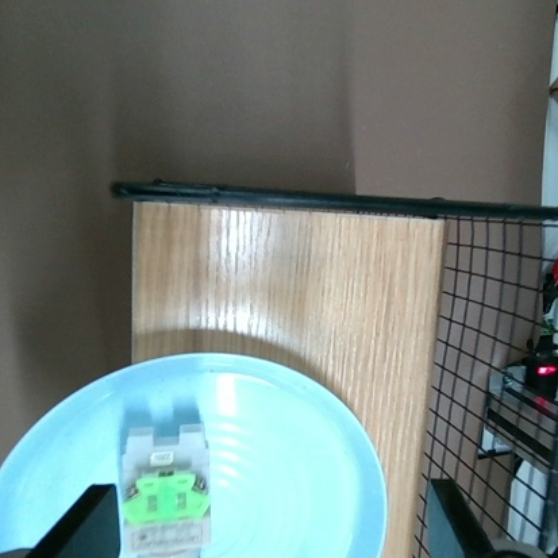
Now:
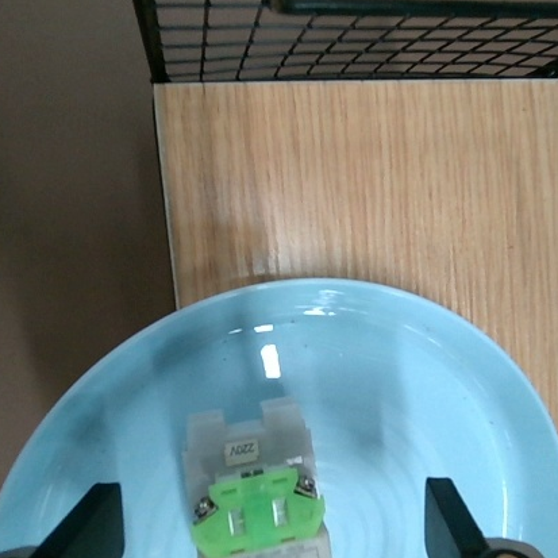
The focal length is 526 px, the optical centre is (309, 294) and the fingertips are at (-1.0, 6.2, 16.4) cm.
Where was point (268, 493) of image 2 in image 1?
[174, 488]
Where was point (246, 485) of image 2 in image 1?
[160, 482]
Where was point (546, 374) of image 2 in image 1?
[391, 424]
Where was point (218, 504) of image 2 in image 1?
[141, 491]
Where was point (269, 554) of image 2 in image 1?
[170, 525]
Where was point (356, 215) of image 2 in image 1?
[267, 303]
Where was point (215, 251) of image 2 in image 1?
[163, 319]
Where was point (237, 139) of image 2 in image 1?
[188, 244]
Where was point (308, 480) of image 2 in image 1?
[203, 482]
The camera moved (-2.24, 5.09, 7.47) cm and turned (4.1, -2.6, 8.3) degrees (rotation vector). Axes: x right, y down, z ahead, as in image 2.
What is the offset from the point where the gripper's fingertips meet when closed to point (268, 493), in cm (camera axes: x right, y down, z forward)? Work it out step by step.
Same point in image 1: (174, 488)
Lens distortion: small
With the camera's turn undone = (174, 488) rotated by (-4.1, 2.6, -8.3) degrees = (228, 546)
Disparity in y = 546 - 493 = 53 px
Pixels from centre = 546 - 294 = 252 px
Depth = (focal length * move down - pixels from centre * move ahead) / disparity = (526 * 5.09 - 252 * 7.47) / 53 = (2677.34 - 1882.44) / 53 = 794.9 / 53 = 15.0 cm
Right of the camera = (x - centre x) * depth / focal length = (268 - 309) * 15.0 / 526 = -1.2 cm
Down from the camera = (y - centre y) * depth / focal length = (493 - 294) * 15.0 / 526 = 5.7 cm
From the fingertips = (right, down, depth) - fingertips = (-1.2, 5.7, 15.0) - (-1.0, 6.2, 16.4) = (-0.2, -0.5, -1.4) cm
Would closing now pinch that exact spot? yes
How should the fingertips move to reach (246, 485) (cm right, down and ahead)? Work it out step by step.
Same point in image 1: (160, 482)
Lens distortion: small
With the camera's turn undone = (160, 482) rotated by (-4.1, 2.6, -8.3) degrees = (213, 542)
Disparity in y = 542 - 485 = 57 px
Pixels from centre = 542 - 294 = 248 px
Depth = (focal length * move down - pixels from centre * move ahead) / disparity = (526 * 5.09 - 248 * 7.47) / 57 = (2677.34 - 1852.56) / 57 = 824.78 / 57 = 14.5 cm
Right of the camera = (x - centre x) * depth / focal length = (246 - 309) * 14.5 / 526 = -1.7 cm
Down from the camera = (y - centre y) * depth / focal length = (485 - 294) * 14.5 / 526 = 5.3 cm
From the fingertips = (right, down, depth) - fingertips = (-1.7, 5.3, 14.5) - (-1.0, 6.2, 16.4) = (-0.7, -0.9, -1.9) cm
Would closing now pinch that exact spot? maybe
